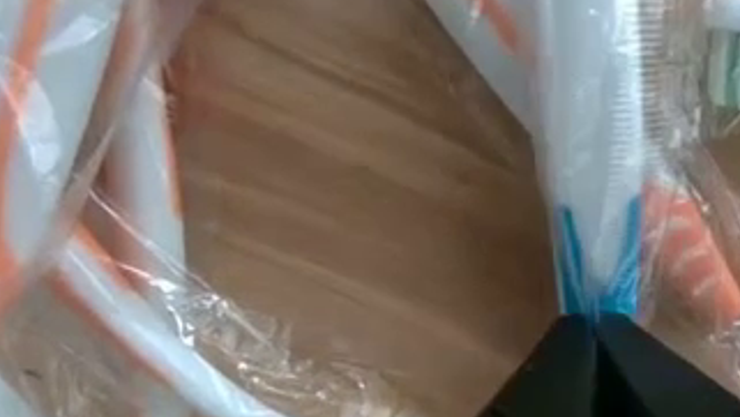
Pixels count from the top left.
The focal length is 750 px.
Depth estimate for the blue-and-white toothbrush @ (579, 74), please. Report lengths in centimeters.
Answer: Estimated at 9.5 centimetres.
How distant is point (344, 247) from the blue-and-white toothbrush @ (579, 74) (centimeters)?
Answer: Straight line: 4.8 centimetres.
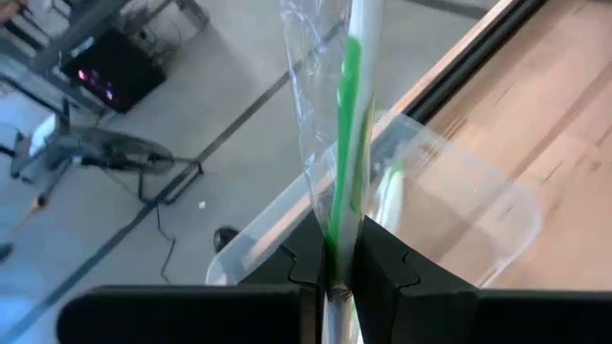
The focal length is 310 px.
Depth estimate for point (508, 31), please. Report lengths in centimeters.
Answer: Estimated at 31.5 centimetres.
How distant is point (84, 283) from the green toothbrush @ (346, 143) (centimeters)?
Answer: Straight line: 212.7 centimetres.
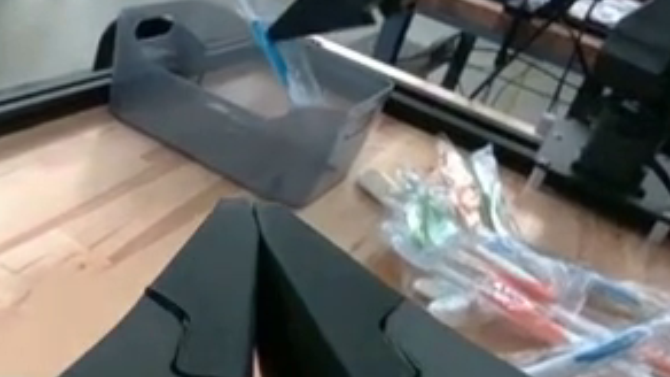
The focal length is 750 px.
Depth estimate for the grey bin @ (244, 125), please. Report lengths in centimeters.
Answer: Estimated at 52.0 centimetres.
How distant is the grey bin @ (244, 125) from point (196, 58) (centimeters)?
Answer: Straight line: 16.1 centimetres.
